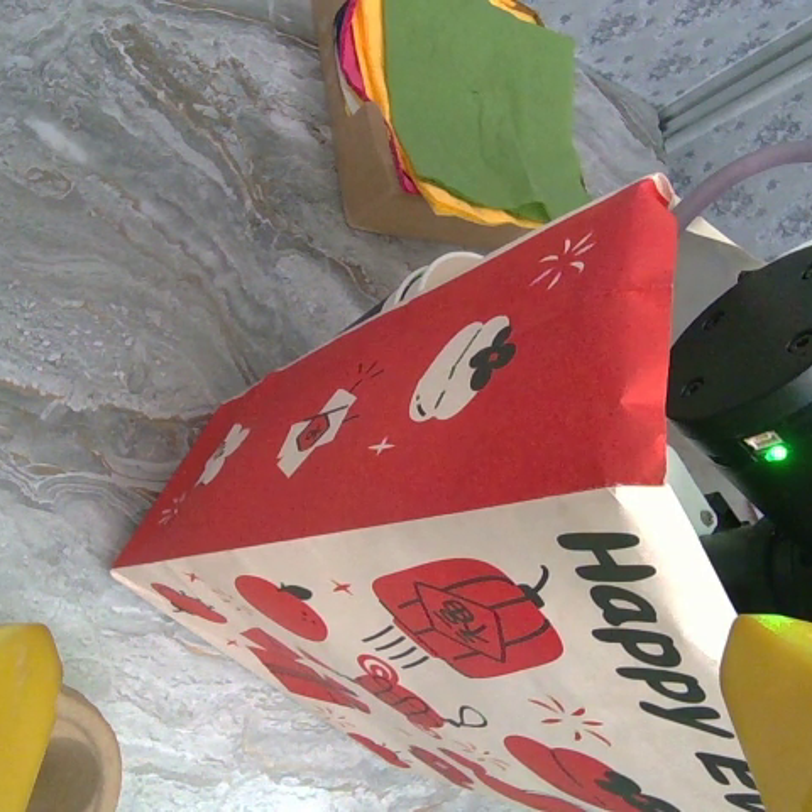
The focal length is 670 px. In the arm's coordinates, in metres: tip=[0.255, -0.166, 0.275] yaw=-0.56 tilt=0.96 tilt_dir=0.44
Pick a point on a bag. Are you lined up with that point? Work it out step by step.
Bag: pixel (427, 528)
Spot straight below the gripper: (23, 630)
Gap right in the image ≈ 0.036 m
Gap up in the image ≈ 0.024 m
Image right, in the arm's axes = (cos(yaw), sin(yaw)) = (cos(-0.56), sin(-0.56)) = (0.847, -0.531)
Image up, in the arm's axes = (-sin(yaw), cos(yaw)) = (0.531, 0.847)
Move = gap right × image right + gap up × image up = 0.036 × (0.847, -0.531) + 0.024 × (0.531, 0.847) = (0.043, 0.001) m
Target = tip + move = (0.255, -0.166) + (0.043, 0.001) = (0.298, -0.165) m
Length of the move = √(0.043² + 0.001²) = 0.043 m
Lined up (within 0.02 m)? 0.043 ≥ 0.02, so no
